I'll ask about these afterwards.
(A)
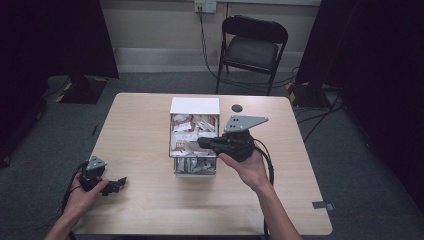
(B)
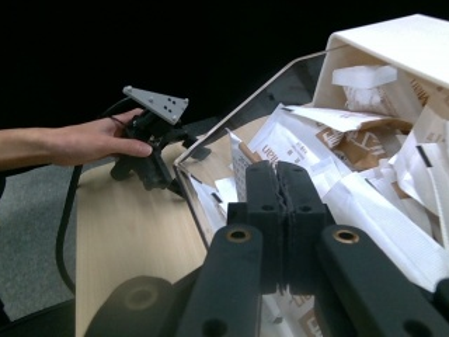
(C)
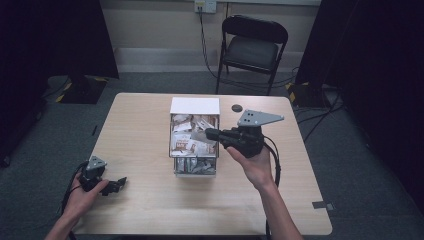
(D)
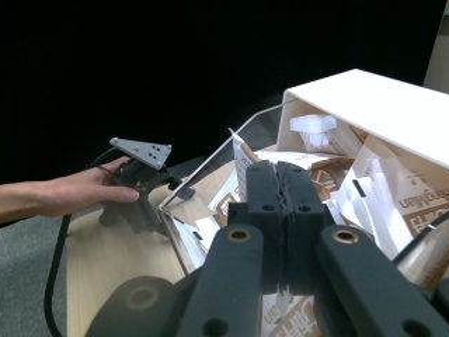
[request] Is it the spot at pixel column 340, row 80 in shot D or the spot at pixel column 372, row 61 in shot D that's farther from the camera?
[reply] The spot at pixel column 372, row 61 in shot D, by depth.
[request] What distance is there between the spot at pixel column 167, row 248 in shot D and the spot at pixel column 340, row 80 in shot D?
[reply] Estimated: 34.3 centimeters.
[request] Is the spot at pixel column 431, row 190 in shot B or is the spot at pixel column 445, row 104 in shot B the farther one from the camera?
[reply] My answer is the spot at pixel column 445, row 104 in shot B.
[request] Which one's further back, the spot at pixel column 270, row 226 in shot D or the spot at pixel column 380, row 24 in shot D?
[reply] That would be the spot at pixel column 380, row 24 in shot D.
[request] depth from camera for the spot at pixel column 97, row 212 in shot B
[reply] The depth is 45.0 centimeters.
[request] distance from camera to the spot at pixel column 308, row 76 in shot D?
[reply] About 90.4 centimeters from the camera.
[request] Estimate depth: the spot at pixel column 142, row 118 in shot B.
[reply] The depth is 41.1 centimeters.
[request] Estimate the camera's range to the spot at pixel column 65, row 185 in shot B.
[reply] Roughly 161.9 centimeters.
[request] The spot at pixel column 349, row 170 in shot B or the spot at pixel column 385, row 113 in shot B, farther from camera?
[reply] Looks like the spot at pixel column 385, row 113 in shot B.
